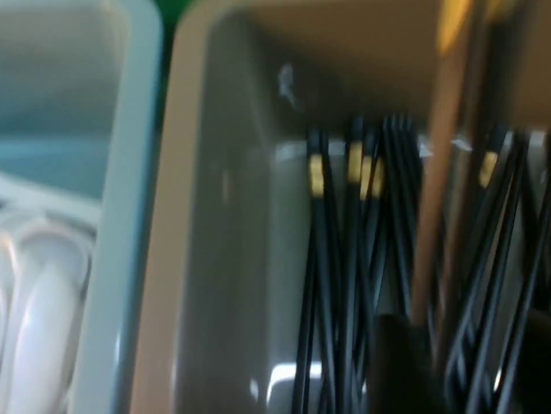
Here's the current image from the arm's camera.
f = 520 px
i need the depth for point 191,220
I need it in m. It's roughly 0.192 m from the lens.
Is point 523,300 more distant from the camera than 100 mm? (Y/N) Y
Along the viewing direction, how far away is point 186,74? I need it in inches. Estimated at 8.6 in.
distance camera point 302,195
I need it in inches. Maybe 11.2 in.
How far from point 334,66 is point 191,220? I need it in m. Approximately 0.125 m.
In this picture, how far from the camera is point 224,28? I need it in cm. Around 23.3 cm.
